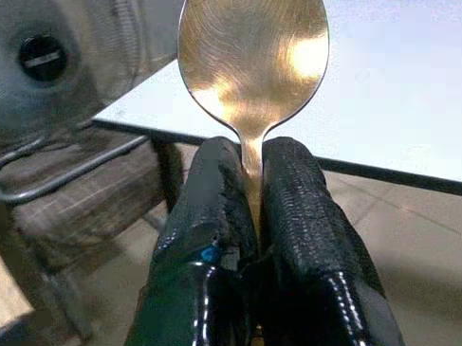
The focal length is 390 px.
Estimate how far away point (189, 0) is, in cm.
11.7
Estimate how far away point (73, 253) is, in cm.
79.4
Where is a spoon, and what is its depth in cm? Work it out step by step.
Position in the image: (252, 36)
Endpoints: (179, 49), (307, 100)
Span in the image = √((307 − 179)² + (100 − 49)²) = 138 px
Real span ≈ 4.1 cm
Distance from the camera = focal length × real span ÷ span in the image = 390 × 4.1 ÷ 138 = 11.6 cm
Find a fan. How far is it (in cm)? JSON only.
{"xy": [27, 43], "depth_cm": 72.4}
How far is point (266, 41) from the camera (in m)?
0.110
